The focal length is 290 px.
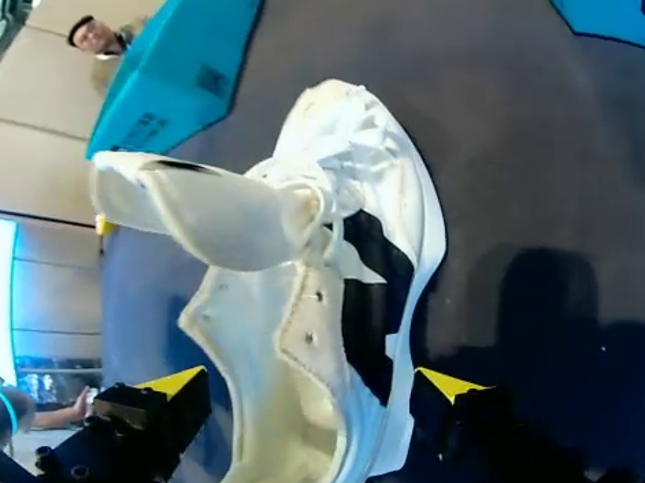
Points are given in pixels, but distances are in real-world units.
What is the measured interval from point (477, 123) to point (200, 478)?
52.7 cm

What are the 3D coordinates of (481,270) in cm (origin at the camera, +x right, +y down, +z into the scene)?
(9.9, 1.6, 15.9)

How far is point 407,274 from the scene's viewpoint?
0.493 ft

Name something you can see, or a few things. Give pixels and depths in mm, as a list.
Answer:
- shoe (325, 330): 102 mm

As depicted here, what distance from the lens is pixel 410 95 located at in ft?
0.67

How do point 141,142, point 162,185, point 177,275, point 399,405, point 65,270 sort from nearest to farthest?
point 162,185 < point 399,405 < point 177,275 < point 141,142 < point 65,270

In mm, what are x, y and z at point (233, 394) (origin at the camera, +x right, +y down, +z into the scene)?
(-48, 82, 135)

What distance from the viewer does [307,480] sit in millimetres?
118

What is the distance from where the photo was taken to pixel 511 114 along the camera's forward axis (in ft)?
0.52

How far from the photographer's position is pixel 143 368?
1.356 feet

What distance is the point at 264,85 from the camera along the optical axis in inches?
12.40

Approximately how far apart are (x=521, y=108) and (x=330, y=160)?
0.15m

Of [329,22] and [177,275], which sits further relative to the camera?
[177,275]

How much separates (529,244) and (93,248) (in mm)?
1991

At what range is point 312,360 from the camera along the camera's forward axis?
0.10 meters

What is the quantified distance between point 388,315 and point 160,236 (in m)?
0.40

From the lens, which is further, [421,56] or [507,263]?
[421,56]

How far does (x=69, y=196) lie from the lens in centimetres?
126.7
